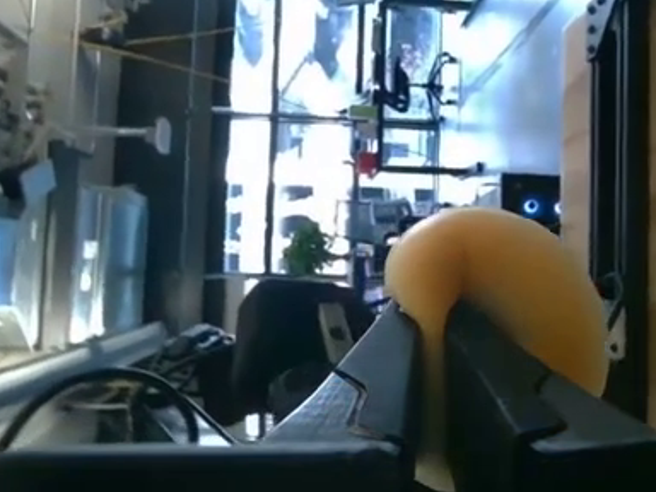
the surface at x=465, y=484 depth from viewpoint (m): 0.09
closer to camera (the surface at x=504, y=125 vs the surface at x=568, y=9): surface at x=568, y=9
greater camera distance (the surface at x=77, y=352, the surface at x=349, y=209): surface at x=349, y=209
